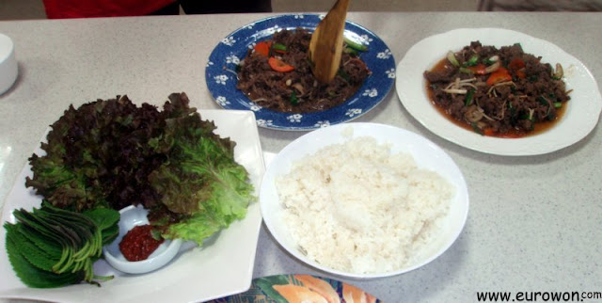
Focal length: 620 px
- the white ceramic bowl at <399, 144> distance to camera (centimetres): 76
- depth offset the stir-fried beef with vegetables at <498, 88> relative to the green lettuce leaf at <198, 180> (centimetres): 18
- distance camera to the red chili paste (centimetres): 70
- camera depth of the surface at <51, 217> (centimetres): 66
- the red chili paste at <138, 243>–the stir-fried beef with vegetables at <498, 88> distance (centimetres): 54
- camera-to-white bowl of rice at <363, 200> distance (centimetres): 68
- nearest pick (the surface at <91, 178>, the surface at <126, 79>): surface at <91, 178>
